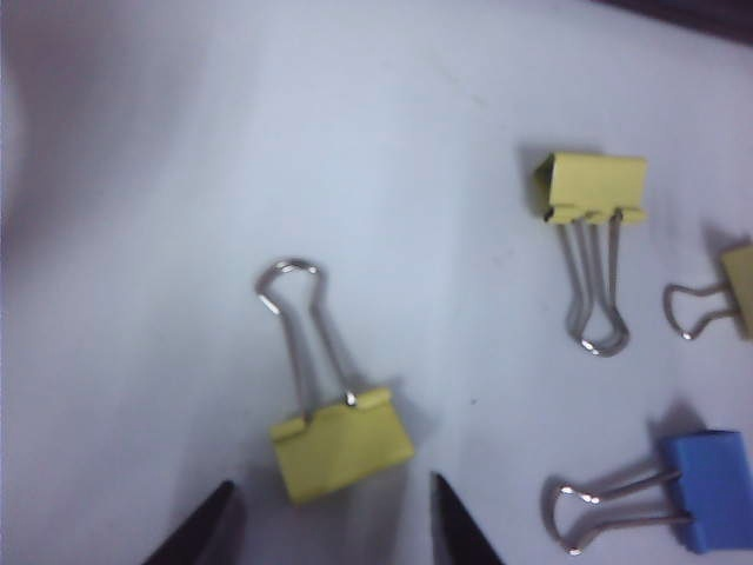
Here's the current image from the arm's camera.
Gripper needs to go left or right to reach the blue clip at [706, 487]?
Easy: right.
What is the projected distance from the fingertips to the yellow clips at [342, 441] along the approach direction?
Roughly 1.0 cm ahead of the tips.
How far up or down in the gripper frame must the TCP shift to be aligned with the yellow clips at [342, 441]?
About 0.3 cm up.
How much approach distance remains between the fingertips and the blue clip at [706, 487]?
Roughly 1.5 cm.
